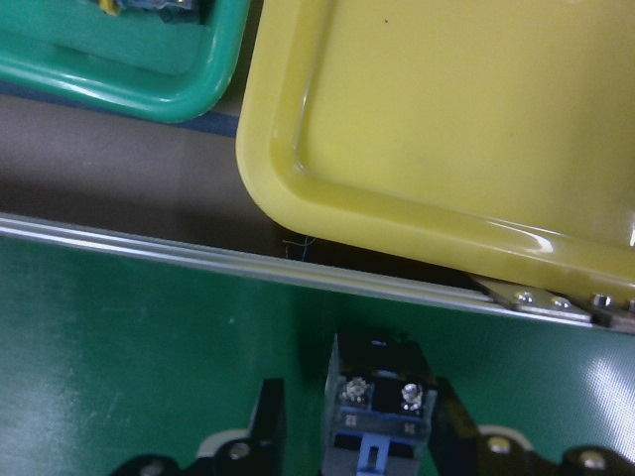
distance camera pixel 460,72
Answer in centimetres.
21.6

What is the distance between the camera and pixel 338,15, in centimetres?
20.8

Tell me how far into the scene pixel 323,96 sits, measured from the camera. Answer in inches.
8.4

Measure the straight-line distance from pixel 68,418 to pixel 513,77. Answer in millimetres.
237

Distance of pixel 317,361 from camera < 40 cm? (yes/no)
Yes

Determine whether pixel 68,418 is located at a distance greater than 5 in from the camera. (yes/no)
Yes

